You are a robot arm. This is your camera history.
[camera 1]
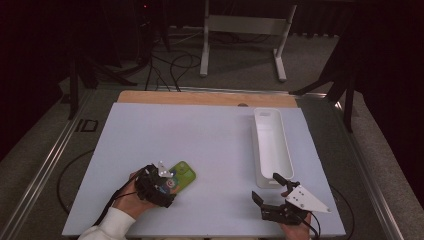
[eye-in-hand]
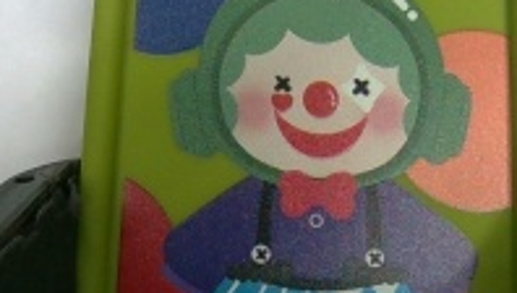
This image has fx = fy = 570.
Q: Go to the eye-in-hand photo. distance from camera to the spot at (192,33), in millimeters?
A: 90 mm
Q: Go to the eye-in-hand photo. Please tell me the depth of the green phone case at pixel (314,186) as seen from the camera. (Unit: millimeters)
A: 85 mm
